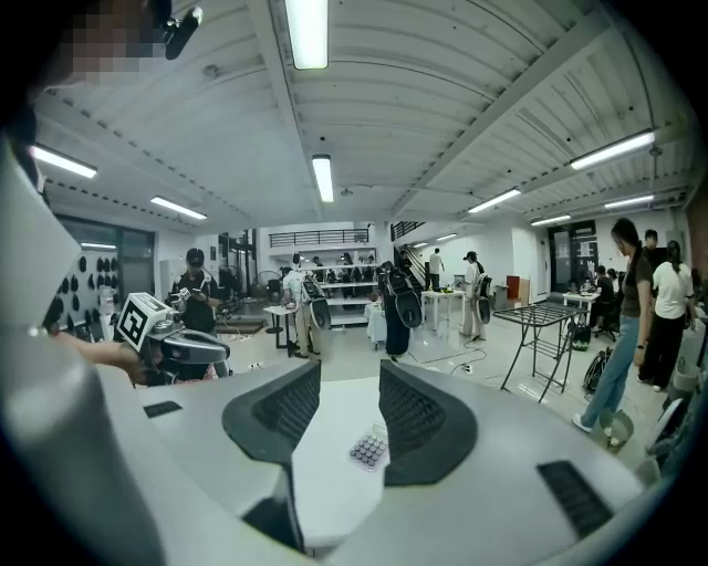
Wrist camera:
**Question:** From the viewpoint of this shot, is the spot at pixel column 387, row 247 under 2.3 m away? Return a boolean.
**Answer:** false

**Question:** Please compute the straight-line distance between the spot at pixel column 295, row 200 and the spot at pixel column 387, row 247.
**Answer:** 2.45 m

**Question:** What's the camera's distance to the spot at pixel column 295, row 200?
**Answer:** 3.31 m

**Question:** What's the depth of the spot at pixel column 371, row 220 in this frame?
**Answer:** 4.15 m

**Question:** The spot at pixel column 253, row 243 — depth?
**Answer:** 4.46 m

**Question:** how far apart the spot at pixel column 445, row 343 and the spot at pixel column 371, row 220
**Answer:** 3.27 m

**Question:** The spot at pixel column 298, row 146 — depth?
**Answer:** 1.47 m

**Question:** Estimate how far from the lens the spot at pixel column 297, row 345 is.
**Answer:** 2.65 m

